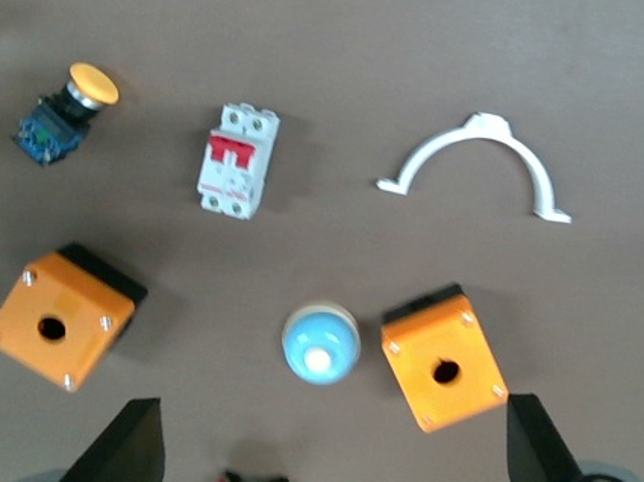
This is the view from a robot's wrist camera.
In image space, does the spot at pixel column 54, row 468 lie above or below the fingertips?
below
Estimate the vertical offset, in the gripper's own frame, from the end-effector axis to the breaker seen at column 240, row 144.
6.5 cm up
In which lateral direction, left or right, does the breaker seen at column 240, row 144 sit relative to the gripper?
left
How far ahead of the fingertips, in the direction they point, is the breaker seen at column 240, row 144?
about 24.9 cm
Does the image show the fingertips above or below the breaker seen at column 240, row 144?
below
